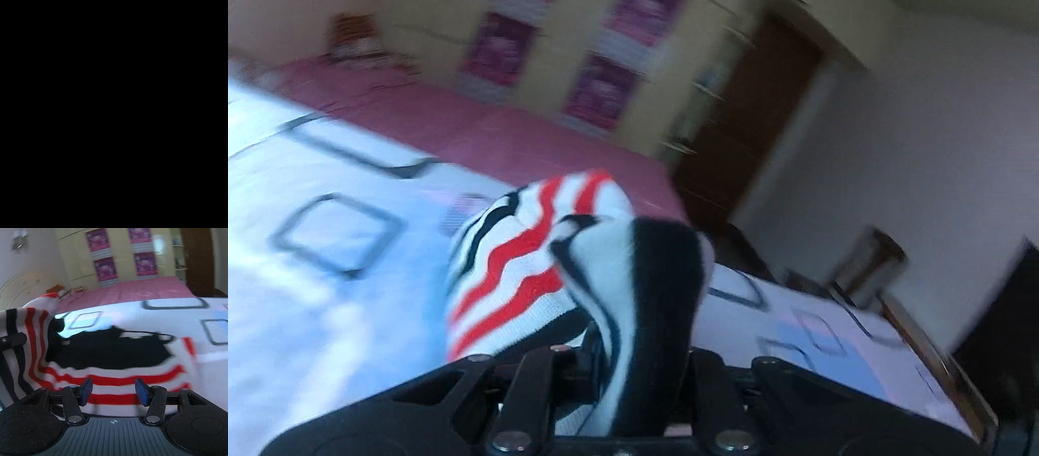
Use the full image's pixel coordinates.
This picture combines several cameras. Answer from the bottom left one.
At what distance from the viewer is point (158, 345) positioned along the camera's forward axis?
0.798 feet

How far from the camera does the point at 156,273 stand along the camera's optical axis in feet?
6.848

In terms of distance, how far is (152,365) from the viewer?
0.208m

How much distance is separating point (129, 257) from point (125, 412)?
7.992 feet

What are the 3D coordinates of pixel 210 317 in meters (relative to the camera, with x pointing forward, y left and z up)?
(0.293, -0.269, 0.072)

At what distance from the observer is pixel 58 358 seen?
277mm

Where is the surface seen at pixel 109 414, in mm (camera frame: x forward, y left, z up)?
(160, 6, -98)

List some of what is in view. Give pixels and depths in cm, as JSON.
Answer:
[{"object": "pink bedspread", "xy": [149, 288], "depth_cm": 131.4}, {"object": "patterned sheet", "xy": [221, 311], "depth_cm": 30.7}, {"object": "brown door", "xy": [198, 258], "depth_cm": 198.0}, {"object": "garment", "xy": [119, 378], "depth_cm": 20.4}, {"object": "curved headboard", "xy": [16, 288], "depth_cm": 115.8}]

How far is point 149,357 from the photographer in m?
0.225

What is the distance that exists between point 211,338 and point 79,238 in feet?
8.557

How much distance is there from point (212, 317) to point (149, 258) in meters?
2.194

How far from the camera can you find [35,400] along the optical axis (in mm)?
70

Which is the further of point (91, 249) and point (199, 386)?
point (91, 249)

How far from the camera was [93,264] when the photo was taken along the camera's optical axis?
2.148m

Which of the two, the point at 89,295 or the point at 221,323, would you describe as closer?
the point at 221,323

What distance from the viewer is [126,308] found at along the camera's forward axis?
43.8cm

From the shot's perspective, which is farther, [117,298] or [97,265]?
[97,265]

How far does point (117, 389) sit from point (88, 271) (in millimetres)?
2536
